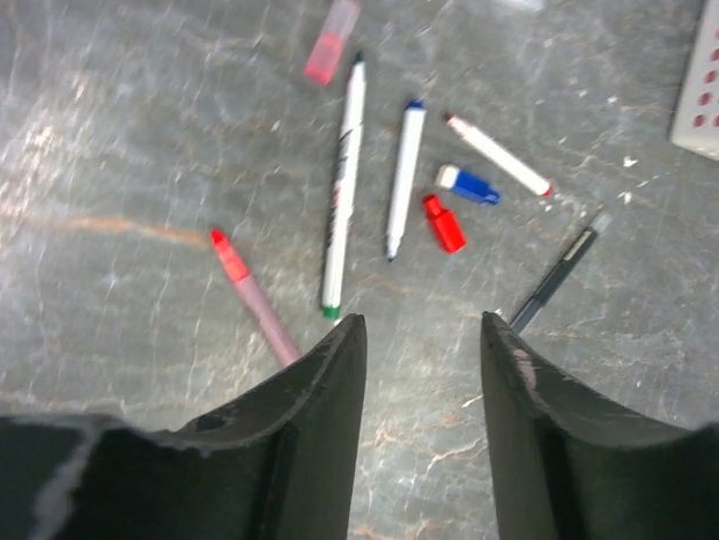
Question for the scene: gripper goes 30 cm ahead in its facing direction — is the short translucent pink pen cap at (x=343, y=13) still beyond it?
nope
The gripper needs to line up with the short translucent pink pen cap at (x=343, y=13); what side-to-side move does that take, in cm?
left: 3.7
